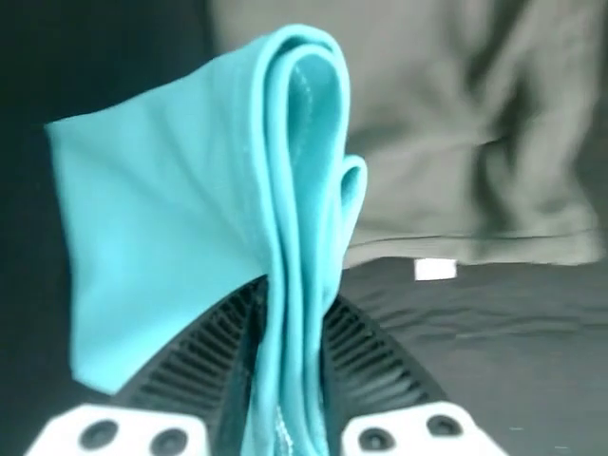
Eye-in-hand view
The distance from the camera to the point at (401, 55) is 8 inches.
In the real scene, the point at (427, 310) and the folded olive shirt @ (455, 142) are separated by 4 inches, point to point.
The camera's distance to the folded olive shirt @ (455, 142) comes out to 9 inches.
The distance from the camera to the point at (516, 155) is 9 inches.
